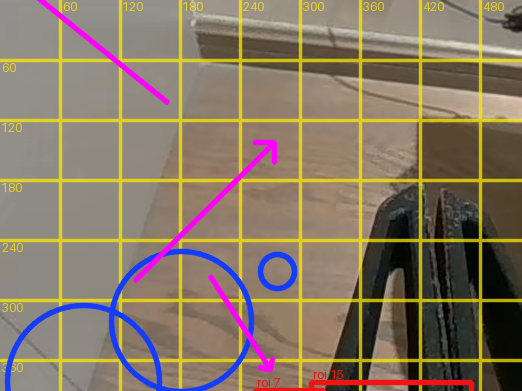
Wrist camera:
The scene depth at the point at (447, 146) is 93.1 centimetres.
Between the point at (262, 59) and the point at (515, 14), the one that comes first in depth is the point at (515, 14).
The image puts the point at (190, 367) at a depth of 79.7 centimetres.
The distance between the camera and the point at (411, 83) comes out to 99.9 centimetres.
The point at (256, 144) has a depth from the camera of 96.7 centimetres.
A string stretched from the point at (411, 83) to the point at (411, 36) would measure 7.7 centimetres.
